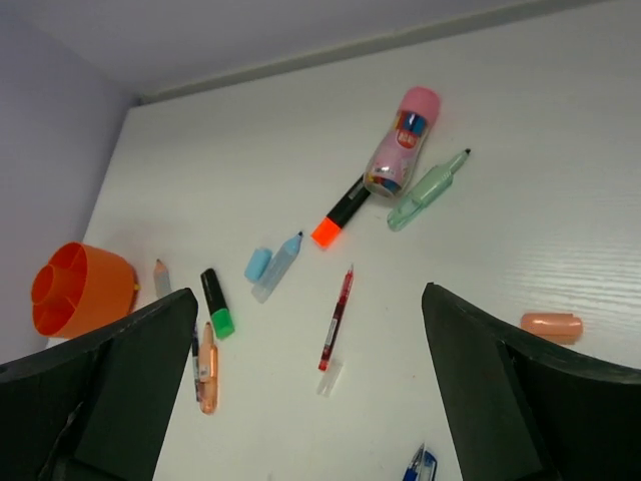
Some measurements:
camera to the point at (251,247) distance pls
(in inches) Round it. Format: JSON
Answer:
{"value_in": 22}
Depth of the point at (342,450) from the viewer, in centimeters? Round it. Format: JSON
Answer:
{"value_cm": 40}
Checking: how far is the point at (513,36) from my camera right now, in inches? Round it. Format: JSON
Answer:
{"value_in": 18}
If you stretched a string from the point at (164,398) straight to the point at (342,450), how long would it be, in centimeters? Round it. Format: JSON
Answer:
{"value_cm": 33}
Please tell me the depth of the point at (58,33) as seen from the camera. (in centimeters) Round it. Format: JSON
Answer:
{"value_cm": 73}
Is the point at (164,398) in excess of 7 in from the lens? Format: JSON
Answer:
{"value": false}
